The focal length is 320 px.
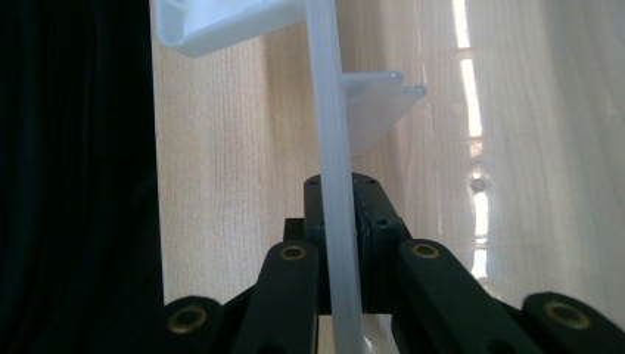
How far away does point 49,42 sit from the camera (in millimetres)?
169

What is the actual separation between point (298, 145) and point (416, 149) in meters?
0.058

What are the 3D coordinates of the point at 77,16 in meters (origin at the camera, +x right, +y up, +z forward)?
(-0.136, 0.093, 0.185)

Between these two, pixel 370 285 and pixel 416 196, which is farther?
pixel 416 196

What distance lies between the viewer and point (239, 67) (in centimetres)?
16.2

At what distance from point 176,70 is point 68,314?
0.507 ft

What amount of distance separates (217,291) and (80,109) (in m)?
0.126

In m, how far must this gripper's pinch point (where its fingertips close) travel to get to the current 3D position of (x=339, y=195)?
0.050

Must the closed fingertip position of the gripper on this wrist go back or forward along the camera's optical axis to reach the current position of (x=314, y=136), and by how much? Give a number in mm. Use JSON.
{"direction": "forward", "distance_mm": 46}

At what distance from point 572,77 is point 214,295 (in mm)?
205

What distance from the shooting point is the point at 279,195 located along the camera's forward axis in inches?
6.18

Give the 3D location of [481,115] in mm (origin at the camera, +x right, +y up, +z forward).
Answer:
(83, 30, 157)

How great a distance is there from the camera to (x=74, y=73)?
176mm

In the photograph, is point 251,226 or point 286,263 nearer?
point 286,263

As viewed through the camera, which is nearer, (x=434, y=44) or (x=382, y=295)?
(x=382, y=295)

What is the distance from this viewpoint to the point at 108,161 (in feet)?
0.610

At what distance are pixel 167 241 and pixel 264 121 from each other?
76mm

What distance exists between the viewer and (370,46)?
0.526ft

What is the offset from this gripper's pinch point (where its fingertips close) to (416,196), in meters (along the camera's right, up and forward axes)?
(0.042, -0.003, 0.043)

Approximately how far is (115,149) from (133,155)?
1.1cm

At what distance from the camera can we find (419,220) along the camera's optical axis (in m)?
0.154

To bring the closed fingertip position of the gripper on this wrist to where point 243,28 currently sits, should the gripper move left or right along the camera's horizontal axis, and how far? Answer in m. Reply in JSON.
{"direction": "left", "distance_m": 0.027}

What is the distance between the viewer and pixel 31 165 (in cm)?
15.8

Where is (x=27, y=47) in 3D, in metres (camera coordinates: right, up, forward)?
(-0.144, 0.065, 0.161)

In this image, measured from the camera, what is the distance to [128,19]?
0.210 metres
